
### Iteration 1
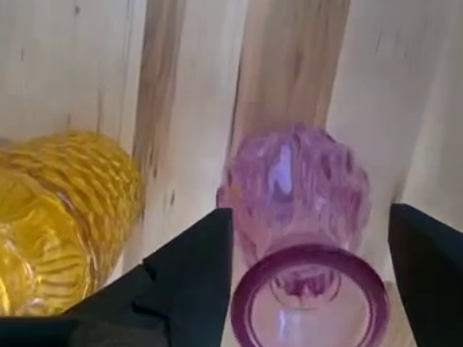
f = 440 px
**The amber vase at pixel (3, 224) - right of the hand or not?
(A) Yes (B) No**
B

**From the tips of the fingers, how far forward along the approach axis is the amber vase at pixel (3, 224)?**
1.5cm.


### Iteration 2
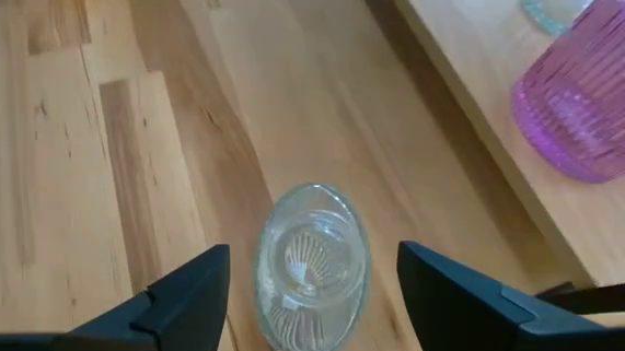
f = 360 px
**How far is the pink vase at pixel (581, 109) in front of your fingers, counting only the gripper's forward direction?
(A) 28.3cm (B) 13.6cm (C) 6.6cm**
C


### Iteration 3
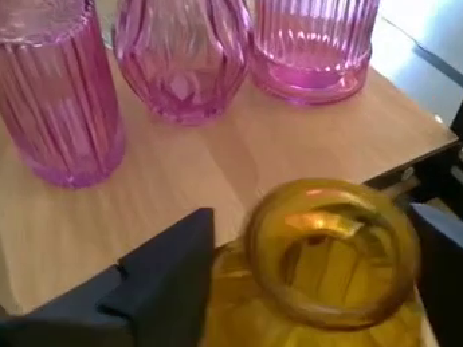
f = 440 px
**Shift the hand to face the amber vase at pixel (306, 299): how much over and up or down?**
0.3cm left; 0.6cm down.

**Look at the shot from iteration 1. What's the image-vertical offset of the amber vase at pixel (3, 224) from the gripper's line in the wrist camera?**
0.9cm down.

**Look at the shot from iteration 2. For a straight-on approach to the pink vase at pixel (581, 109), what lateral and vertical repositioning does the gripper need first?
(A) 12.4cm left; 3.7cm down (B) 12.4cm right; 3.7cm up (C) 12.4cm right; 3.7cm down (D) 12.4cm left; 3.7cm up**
B


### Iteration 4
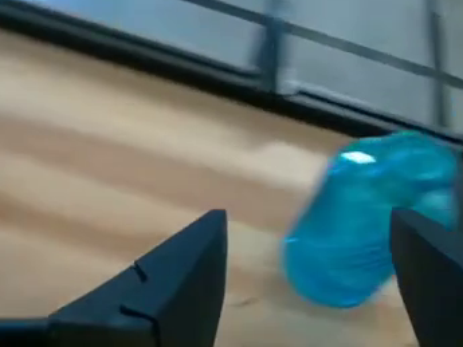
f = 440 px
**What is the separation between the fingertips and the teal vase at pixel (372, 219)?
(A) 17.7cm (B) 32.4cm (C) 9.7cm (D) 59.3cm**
C


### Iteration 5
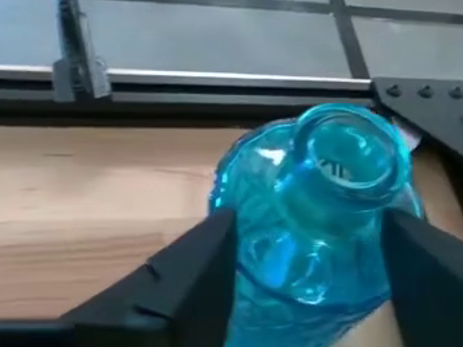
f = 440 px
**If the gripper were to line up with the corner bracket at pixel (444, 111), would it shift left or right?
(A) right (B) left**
A

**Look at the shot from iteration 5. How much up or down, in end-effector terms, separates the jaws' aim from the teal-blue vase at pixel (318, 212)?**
0.6cm up.

